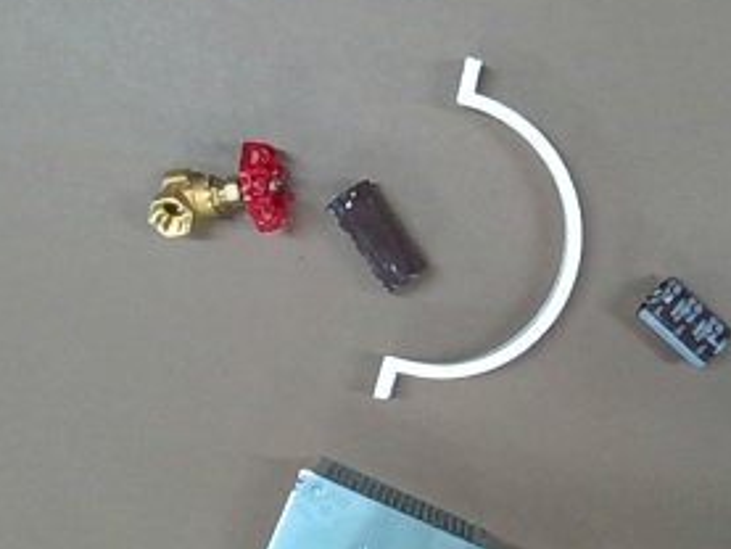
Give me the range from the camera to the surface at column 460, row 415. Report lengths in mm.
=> 607 mm
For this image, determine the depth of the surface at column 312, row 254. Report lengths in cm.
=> 60.9 cm
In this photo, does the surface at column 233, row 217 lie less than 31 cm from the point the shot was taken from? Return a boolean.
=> false
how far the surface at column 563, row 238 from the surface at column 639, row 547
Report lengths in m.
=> 0.192 m
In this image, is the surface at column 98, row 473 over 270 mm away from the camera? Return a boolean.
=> true
